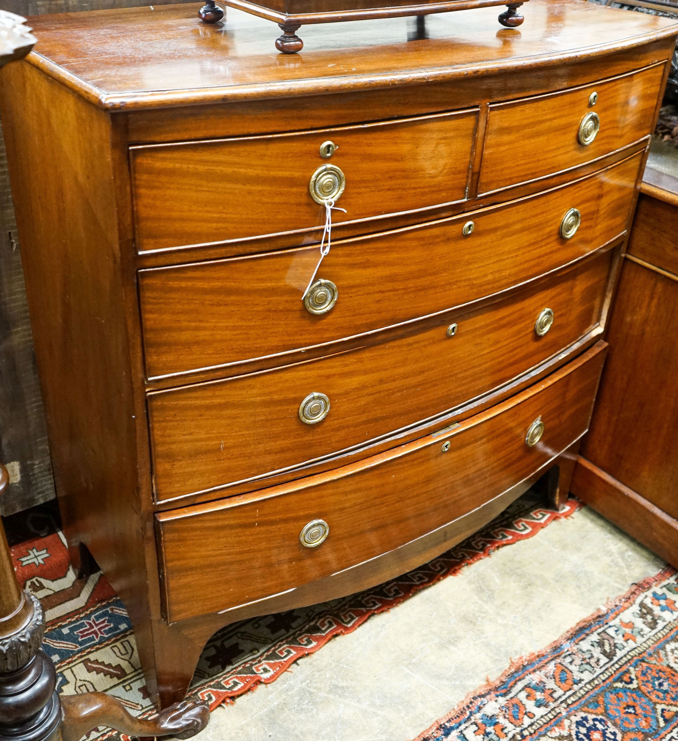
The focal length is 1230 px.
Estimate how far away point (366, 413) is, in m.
2.177
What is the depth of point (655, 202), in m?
2.507
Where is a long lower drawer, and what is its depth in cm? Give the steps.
Pixel: (363, 387)
Edges: (155, 461), (603, 295)
Apparent size = sqrt((603 - 155)^2 + (461 - 295)^2) = 478 px
Real size: about 83.5 cm
Depth = focal length * real size / apparent size = 1230 * 83.5 / 478 = 214.9 cm
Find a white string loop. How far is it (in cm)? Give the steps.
Pixel: (325, 233)
Edges: (303, 300), (333, 200)
Apparent size = sqrt((333 - 303)^2 + (300 - 200)^2) = 104 px
Real size: about 16.3 cm
Depth = focal length * real size / apparent size = 1230 * 16.3 / 104 = 192.8 cm
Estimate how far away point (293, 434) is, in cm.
209.7
